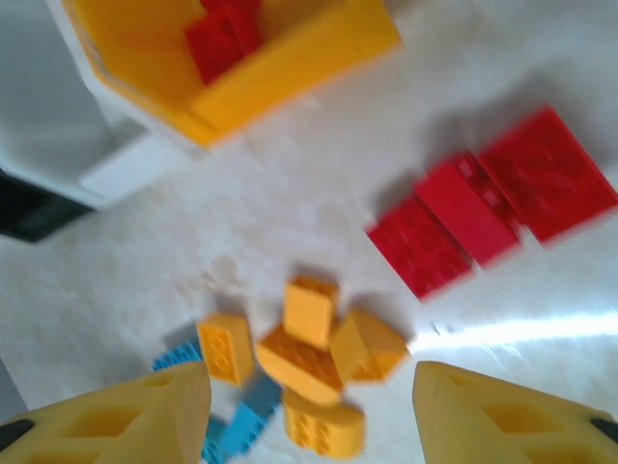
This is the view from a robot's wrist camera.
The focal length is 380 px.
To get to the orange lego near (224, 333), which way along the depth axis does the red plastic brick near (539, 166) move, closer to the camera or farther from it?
farther

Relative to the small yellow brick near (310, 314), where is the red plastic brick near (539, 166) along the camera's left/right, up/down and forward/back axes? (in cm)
right: 9.1 cm, up: 7.7 cm, back: 8.7 cm

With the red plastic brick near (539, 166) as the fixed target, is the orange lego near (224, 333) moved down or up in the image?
up

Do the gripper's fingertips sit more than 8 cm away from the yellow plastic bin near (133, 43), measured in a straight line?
yes

